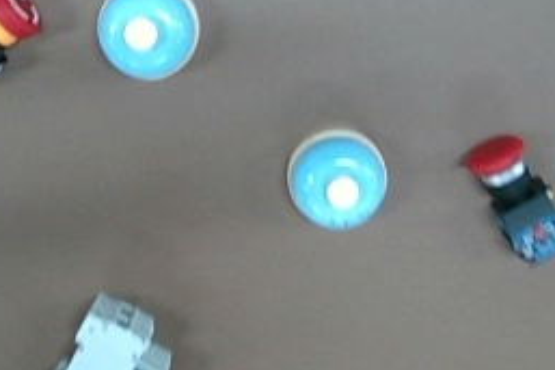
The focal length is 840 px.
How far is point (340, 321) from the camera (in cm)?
56.9
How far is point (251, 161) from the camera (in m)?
0.55
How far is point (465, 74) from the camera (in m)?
0.54
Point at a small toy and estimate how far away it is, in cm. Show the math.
Pixel: (521, 202)
Opposite edges: (488, 141), (552, 257)
Span in pixels = sqrt((552 - 488)^2 + (257 - 141)^2) = 132 px
Actual span: about 8.4 cm
Distance = focal length * actual span / span in pixels = 840 * 8.4 / 132 = 53.5 cm
